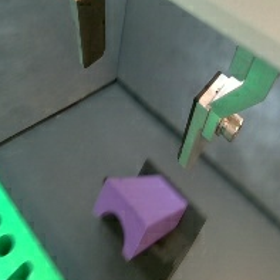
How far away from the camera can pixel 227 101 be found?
4.09 inches

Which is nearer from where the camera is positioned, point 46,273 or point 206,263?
point 46,273

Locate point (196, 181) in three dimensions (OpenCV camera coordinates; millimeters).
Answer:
(106, 58, 428)

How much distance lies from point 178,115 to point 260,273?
0.847 ft

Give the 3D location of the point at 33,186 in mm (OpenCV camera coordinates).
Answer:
(-179, 59, 358)

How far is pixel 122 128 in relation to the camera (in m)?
0.48

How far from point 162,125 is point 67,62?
9.29 inches

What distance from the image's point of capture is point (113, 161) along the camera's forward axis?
1.382 feet

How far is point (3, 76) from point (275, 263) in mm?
521

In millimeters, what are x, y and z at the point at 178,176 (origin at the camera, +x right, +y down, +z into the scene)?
(72, 52, 426)

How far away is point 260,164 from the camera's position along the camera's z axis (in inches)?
16.59

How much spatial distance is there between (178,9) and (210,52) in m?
0.12

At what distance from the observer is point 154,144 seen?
466 mm

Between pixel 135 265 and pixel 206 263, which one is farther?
pixel 206 263

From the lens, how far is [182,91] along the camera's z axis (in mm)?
496

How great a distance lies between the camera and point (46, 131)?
0.43 meters

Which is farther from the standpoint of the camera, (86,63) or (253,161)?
(253,161)

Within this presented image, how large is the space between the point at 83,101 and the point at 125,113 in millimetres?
101

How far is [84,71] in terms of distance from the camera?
50.5 centimetres

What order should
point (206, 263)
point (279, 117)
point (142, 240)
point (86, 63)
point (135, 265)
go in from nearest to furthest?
point (86, 63) < point (142, 240) < point (135, 265) < point (206, 263) < point (279, 117)

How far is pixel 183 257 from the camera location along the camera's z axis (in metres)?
0.33

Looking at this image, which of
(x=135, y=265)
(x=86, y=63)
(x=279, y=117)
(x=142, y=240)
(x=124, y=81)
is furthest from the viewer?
(x=124, y=81)

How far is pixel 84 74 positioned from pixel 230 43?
318 millimetres
